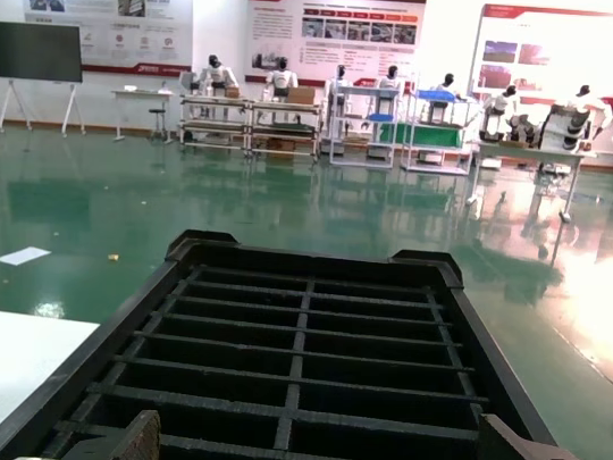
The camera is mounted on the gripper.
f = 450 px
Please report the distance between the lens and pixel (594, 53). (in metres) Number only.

5.6

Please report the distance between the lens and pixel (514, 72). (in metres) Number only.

5.8

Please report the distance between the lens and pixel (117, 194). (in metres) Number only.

3.9

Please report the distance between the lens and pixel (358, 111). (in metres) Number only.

5.9

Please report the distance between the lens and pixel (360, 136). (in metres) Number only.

6.0

